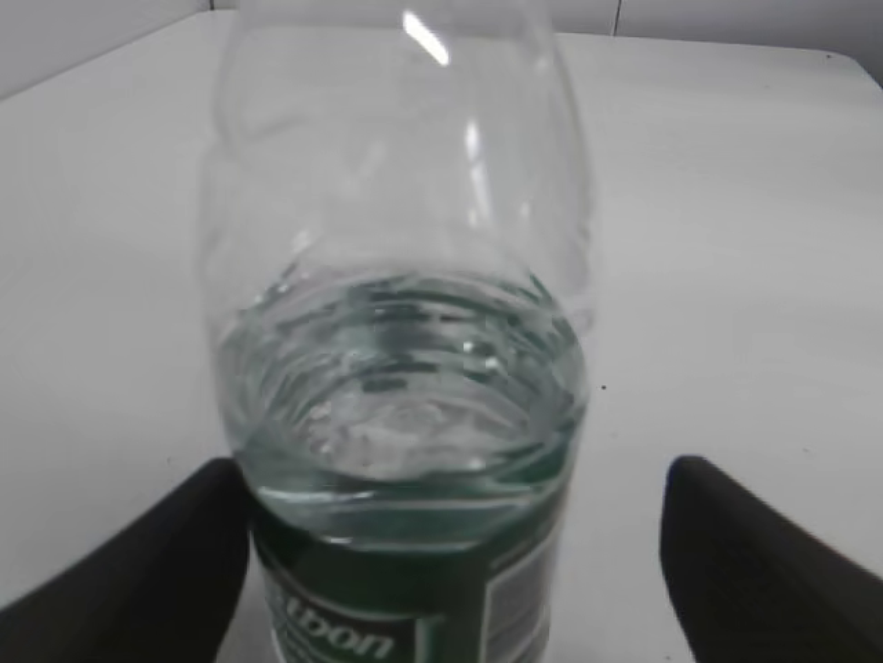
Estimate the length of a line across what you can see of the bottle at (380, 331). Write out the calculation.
Actual span ≈ 14.8 cm
Endpoints: (209, 331), (587, 331)
Apparent span = 587 - 209 = 378 px
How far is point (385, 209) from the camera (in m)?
0.344
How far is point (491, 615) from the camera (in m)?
0.112
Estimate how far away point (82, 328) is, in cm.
26.6
